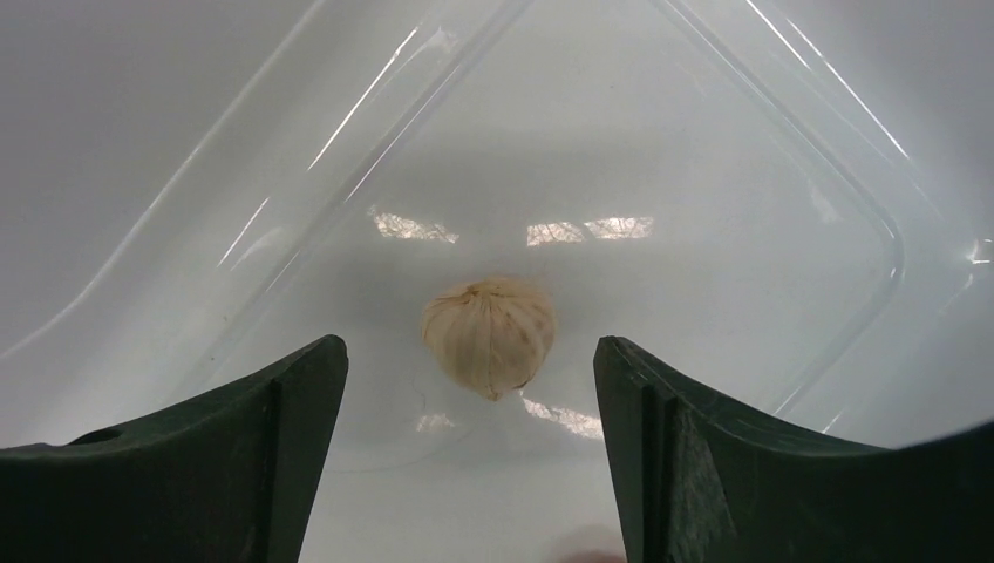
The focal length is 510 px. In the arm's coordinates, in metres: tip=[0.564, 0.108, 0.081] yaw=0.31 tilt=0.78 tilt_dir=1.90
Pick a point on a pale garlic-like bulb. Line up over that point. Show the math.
Pale garlic-like bulb: pixel (488, 321)
Where the gripper would land: (472, 331)
Offset right in the image ≈ 0.005 m
Offset up in the image ≈ 0.004 m
Image right, in the arm's axes = (cos(yaw), sin(yaw)) = (cos(0.31), sin(0.31)) = (0.952, 0.305)
Image up, in the arm's axes = (-sin(yaw), cos(yaw)) = (-0.305, 0.952)
Move = offset right × image right + offset up × image up = 0.005 × (0.952, 0.305) + 0.004 × (-0.305, 0.952) = (0.004, 0.005) m
Target = tip + move = (0.564, 0.108) + (0.004, 0.005) = (0.568, 0.113) m
Length of the move = √(0.004² + 0.005²) = 0.006 m
Already lined up (within 0.02 m)? 0.006 < 0.02, so yes
